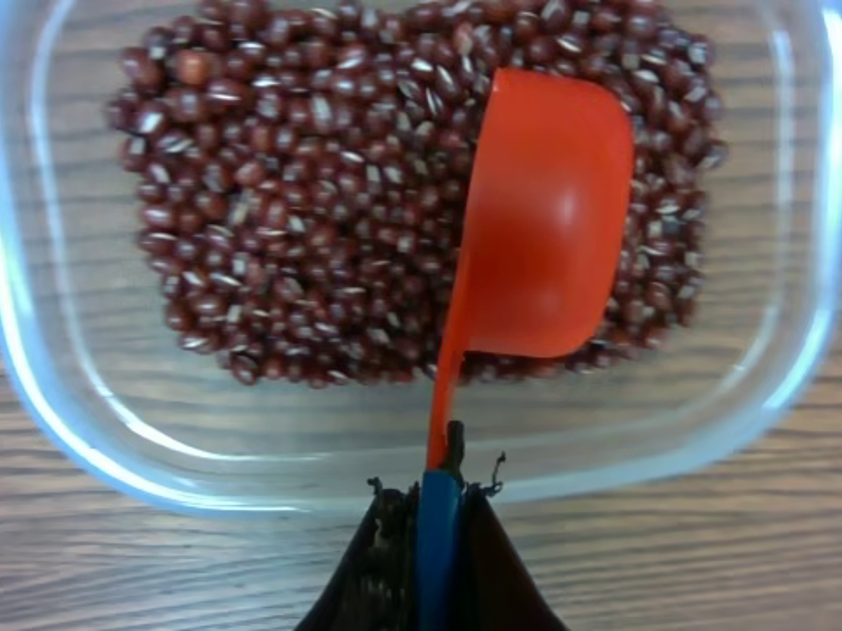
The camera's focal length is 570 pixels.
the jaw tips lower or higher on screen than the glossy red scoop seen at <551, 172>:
Lower
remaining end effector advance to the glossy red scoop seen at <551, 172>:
41 millimeters
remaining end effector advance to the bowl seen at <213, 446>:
73 millimeters
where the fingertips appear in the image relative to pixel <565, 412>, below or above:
Below
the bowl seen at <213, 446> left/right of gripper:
Left
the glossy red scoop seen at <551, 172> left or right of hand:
Right
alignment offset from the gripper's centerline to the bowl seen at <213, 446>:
Left 75 millimeters; down 42 millimeters
